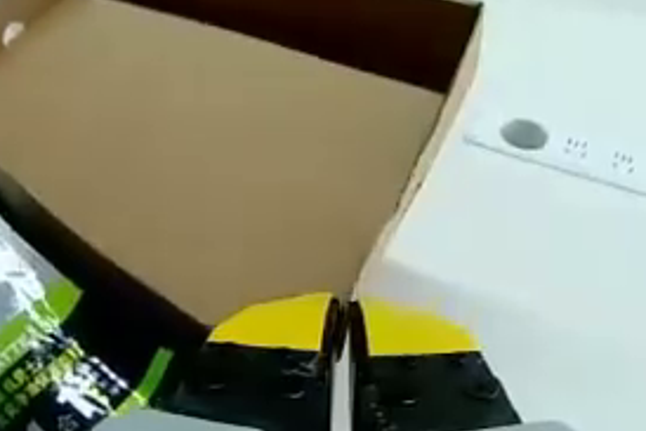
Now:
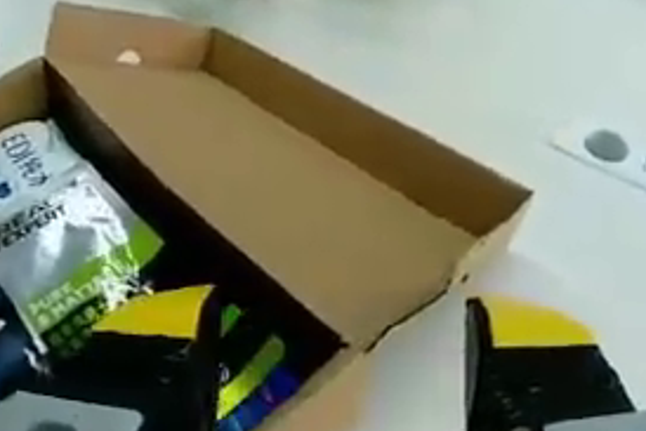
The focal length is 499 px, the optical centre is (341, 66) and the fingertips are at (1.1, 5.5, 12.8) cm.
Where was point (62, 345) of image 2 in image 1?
out of view
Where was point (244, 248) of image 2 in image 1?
[160, 289]
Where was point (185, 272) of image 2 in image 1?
[108, 319]
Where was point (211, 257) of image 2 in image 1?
[127, 300]
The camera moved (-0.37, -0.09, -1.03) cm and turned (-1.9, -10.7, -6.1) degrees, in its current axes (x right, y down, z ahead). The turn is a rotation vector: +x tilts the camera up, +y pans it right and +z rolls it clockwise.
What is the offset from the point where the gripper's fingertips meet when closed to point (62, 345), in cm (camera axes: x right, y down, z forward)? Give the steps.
Match in image 1: out of view, so can't triangulate
Estimated depth ≈ 15.3 cm
Right of the camera ≈ -11.1 cm
Down from the camera ≈ 11.1 cm
From the fingertips = (right, down, depth) - fingertips = (-11.1, 11.1, 15.3) - (1.1, 5.5, 12.8) = (-12.2, 5.6, 2.5) cm
Between the fingers? no
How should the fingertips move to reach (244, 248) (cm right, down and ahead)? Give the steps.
Match in image 1: (160, 289)
Lens distortion: too large to triangulate
Estimated depth ≈ 18.0 cm
Right of the camera ≈ -3.7 cm
Down from the camera ≈ 7.0 cm
From the fingertips = (right, down, depth) - fingertips = (-3.7, 7.0, 18.0) - (1.1, 5.5, 12.8) = (-4.8, 1.5, 5.2) cm
Between the fingers? no
